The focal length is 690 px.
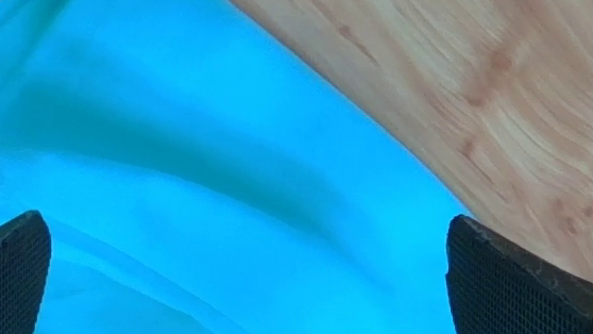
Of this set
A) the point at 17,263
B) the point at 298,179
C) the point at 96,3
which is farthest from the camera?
the point at 298,179

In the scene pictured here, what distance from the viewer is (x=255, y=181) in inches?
10.18

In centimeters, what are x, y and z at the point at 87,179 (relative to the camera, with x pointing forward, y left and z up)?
(23.5, 7.3, -0.4)

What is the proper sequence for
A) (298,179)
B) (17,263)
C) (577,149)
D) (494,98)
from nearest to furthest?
(17,263) < (298,179) < (494,98) < (577,149)

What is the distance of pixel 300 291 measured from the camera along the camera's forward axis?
28.3 centimetres

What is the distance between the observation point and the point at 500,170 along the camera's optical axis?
0.299m

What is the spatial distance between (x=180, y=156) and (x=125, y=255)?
42 mm

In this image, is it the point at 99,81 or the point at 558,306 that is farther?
the point at 99,81

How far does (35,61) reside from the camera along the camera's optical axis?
21.6 centimetres

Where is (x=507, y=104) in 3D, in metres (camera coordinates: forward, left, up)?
(0.289, -0.086, 0.026)

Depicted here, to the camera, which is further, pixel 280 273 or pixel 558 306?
pixel 280 273

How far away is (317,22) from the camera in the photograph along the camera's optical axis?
247mm

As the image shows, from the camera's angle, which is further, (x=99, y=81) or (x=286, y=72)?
(x=286, y=72)

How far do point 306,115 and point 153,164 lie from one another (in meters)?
0.059

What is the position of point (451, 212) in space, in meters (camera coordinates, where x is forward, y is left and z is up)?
(0.296, -0.064, -0.019)

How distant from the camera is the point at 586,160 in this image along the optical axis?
31.5cm

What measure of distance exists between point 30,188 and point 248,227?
81mm

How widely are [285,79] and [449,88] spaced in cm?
7.0

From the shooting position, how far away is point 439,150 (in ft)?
0.933

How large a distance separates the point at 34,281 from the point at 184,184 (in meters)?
0.114

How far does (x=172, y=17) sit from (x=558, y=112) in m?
0.171

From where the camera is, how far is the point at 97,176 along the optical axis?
236mm

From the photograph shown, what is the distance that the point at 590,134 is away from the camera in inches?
12.21
